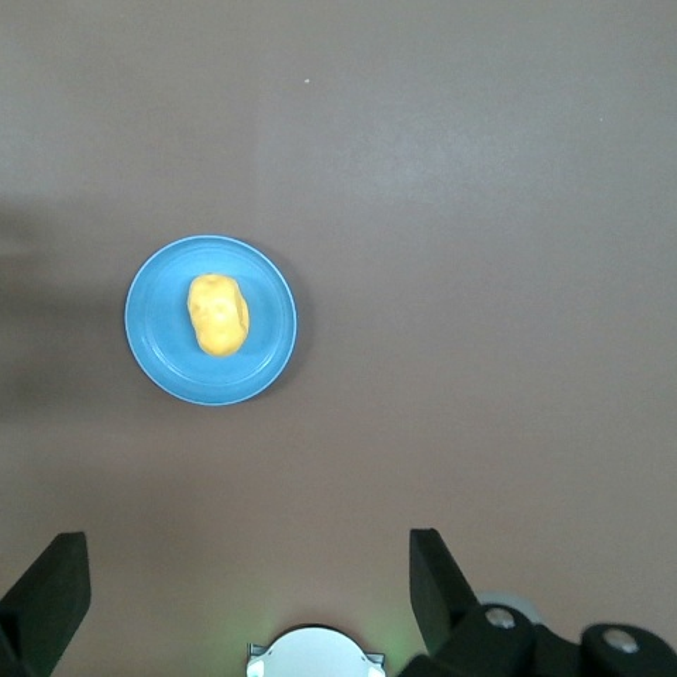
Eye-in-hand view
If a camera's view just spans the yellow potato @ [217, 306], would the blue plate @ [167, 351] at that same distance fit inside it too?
no
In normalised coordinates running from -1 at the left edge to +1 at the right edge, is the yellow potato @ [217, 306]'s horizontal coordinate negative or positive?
negative
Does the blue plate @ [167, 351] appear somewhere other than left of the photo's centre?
no
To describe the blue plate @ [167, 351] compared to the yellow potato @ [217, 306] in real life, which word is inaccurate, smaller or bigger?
smaller
